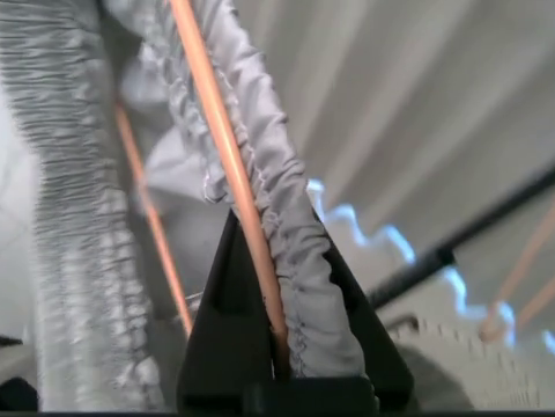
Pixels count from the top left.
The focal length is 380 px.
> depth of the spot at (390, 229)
1.383 metres
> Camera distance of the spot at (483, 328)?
1.370 metres
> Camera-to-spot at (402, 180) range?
1.178 metres
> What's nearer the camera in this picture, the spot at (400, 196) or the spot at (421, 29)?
the spot at (421, 29)
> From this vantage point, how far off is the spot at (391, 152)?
1.135 metres
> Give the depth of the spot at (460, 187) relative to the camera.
1.097 metres
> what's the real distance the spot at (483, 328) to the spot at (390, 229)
0.467 metres
